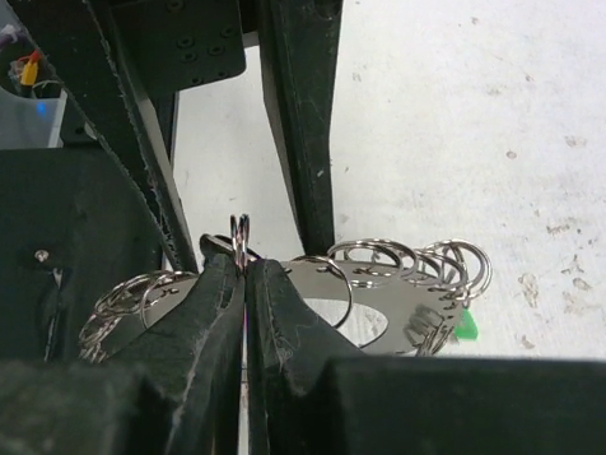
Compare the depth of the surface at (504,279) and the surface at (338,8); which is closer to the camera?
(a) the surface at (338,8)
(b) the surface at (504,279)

a

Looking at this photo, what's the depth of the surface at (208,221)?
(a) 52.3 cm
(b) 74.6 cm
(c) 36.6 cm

c

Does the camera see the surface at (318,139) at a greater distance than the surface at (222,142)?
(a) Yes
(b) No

b

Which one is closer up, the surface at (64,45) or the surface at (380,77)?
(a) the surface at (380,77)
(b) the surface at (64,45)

b

